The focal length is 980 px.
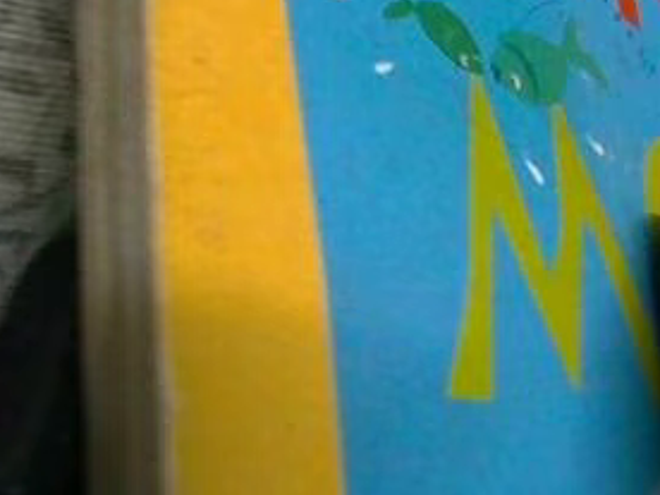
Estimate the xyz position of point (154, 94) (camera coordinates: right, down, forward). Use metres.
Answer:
(-0.012, -0.011, 0.067)

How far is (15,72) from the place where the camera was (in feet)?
0.313

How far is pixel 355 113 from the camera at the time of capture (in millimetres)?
77

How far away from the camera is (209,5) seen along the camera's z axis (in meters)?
0.071

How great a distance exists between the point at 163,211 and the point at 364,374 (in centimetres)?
2.0

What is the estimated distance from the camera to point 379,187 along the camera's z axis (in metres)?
0.077

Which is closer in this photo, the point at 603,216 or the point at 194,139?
the point at 194,139

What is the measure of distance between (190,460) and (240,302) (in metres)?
0.011

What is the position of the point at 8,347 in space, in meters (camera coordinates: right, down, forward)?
(-0.022, 0.007, 0.068)

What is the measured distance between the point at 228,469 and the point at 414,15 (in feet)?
0.146

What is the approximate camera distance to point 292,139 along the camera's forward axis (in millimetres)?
72

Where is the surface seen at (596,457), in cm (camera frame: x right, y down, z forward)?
(2.4, 1.9, 8.7)

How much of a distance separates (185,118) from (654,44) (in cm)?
7.8

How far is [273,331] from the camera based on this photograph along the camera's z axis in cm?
6.8

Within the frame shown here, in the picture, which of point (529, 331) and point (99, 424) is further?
point (529, 331)

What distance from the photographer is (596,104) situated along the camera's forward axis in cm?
10.6

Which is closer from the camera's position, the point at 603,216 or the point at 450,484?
the point at 450,484

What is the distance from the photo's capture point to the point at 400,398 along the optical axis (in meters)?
0.075

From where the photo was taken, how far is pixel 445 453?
0.077 metres
